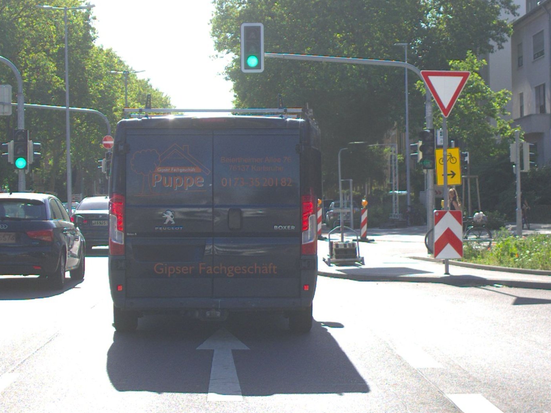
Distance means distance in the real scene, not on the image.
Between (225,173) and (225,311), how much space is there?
1.28m

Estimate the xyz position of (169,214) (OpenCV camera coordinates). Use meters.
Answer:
(-0.99, 0.07, 12.61)

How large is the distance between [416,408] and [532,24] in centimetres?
7264

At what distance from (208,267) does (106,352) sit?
1219 mm

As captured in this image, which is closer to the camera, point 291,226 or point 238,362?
point 238,362

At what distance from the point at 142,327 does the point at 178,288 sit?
35.7 inches

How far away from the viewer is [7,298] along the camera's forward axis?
1844 centimetres

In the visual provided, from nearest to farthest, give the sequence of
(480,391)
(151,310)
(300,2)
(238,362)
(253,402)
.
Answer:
(253,402) → (480,391) → (238,362) → (151,310) → (300,2)

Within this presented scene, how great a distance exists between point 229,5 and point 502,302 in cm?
6434

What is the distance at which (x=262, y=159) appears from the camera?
499 inches

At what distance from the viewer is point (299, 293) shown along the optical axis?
500 inches

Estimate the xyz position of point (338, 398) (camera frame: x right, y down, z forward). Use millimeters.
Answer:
(453, 1366, 9727)

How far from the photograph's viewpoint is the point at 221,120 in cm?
1388

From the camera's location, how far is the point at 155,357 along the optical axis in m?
11.9

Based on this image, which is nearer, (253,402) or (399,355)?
(253,402)

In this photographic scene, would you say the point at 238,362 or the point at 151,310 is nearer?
the point at 238,362

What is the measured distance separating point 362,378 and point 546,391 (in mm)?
1472

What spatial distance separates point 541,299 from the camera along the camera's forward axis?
57.3 feet

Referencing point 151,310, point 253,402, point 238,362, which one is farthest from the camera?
point 151,310

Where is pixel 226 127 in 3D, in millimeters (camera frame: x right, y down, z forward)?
(-457, -734, 12574)

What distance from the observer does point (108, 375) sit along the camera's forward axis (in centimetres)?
1074

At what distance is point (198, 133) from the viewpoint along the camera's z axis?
497 inches

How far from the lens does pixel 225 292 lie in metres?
12.6
